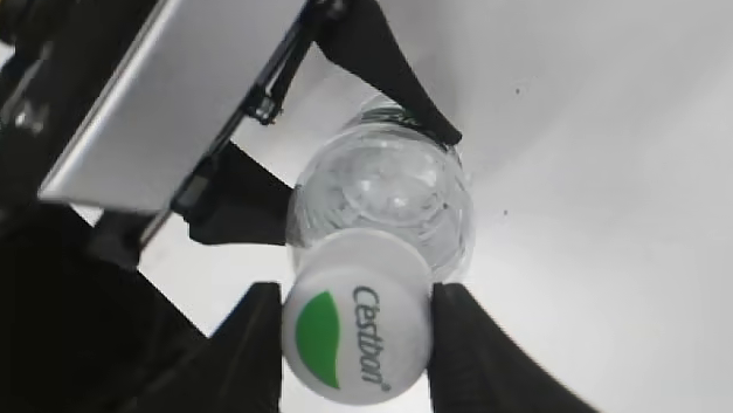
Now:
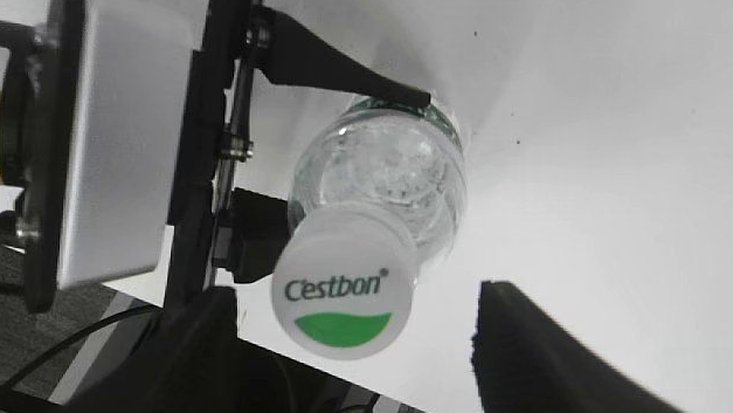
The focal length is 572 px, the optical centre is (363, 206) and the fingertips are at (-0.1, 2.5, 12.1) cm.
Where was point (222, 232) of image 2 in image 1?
[198, 180]
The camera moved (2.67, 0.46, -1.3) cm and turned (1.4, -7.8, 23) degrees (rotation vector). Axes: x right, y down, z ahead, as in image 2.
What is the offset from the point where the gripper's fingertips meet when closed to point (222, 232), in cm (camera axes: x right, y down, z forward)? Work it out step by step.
Same point in image 1: (198, 180)
Lens distortion: small
Without the rotation = (198, 180) rotated by (-1.4, 7.8, -23) degrees = (283, 244)
Shift in x = 283 - 222 = 61 px
Pixels from centre = 283 - 363 = -80 px
Depth = (focal length * move right - pixels from centre * move ahead) / shift = (572 * 2.67 - (-80) * (-1.3)) / 61 = (1527.24 - 104) / 61 = 1423.24 / 61 = 23.3 cm
Right of the camera = (x - centre x) * depth / focal length = (222 - 363) * 23.3 / 572 = -5.7 cm
Down from the camera = (y - centre y) * depth / focal length = (232 - 206) * 23.3 / 572 = 1.1 cm
Offset = (right, down, depth) - fingertips = (-5.7, 1.1, 23.3) - (-0.1, 2.5, 12.1) = (-5.6, -1.4, 11.2) cm
Would the fingertips close on that exact spot? no
